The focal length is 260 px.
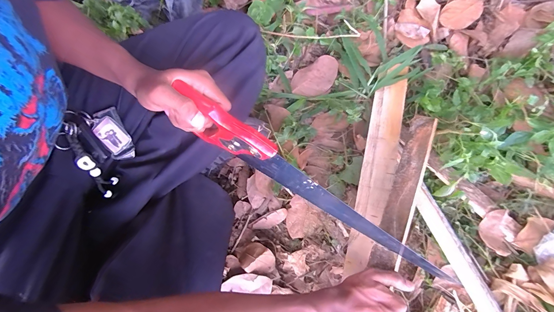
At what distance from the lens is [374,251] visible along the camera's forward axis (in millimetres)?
400

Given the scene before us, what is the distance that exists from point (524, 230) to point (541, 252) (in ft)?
0.13

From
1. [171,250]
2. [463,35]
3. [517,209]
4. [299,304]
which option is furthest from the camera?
[463,35]

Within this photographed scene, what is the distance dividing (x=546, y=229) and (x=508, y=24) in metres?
0.42

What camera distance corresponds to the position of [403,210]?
16.33 inches

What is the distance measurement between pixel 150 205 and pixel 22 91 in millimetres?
226

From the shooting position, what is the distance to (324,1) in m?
0.62

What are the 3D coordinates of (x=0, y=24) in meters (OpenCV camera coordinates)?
(-0.227, -0.108, 0.216)

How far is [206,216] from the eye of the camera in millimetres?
455

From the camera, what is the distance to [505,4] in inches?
23.69

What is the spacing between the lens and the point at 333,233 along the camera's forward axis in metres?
0.50

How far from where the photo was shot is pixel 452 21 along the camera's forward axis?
0.59 metres

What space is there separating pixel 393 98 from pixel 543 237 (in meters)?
0.35

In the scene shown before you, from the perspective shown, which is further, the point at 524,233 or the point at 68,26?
the point at 524,233

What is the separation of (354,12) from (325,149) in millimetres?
314

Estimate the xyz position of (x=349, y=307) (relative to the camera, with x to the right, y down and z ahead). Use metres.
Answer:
(0.094, 0.196, 0.341)

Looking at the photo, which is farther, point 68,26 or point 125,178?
point 125,178

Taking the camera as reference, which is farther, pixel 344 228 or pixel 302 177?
pixel 344 228

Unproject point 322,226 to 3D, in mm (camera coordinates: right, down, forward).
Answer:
(86, 133, 502)

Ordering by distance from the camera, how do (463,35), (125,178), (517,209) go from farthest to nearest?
(463,35) → (517,209) → (125,178)

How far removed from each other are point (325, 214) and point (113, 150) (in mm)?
380

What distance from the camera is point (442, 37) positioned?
58.9cm

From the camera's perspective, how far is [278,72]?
1.942 ft
